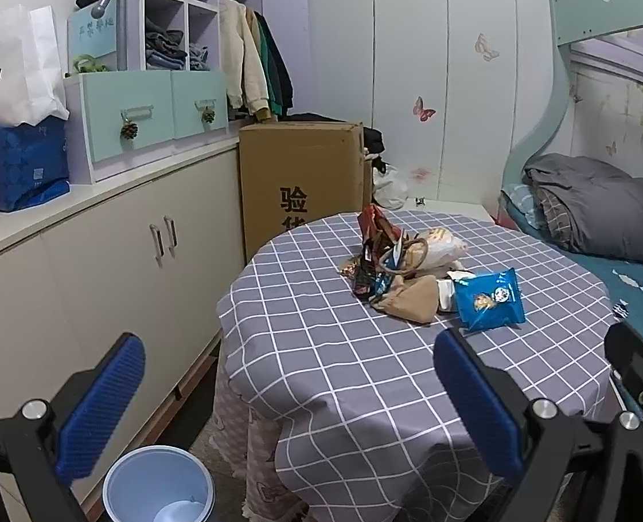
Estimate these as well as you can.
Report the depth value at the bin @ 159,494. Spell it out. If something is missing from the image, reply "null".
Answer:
seventy centimetres
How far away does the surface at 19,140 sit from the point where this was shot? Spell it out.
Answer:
fifty-three centimetres
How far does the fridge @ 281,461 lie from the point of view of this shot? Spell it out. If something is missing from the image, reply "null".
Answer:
null
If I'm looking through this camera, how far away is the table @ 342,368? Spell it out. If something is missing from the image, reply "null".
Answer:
thirty-three centimetres
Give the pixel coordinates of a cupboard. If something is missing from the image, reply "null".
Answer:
84,265
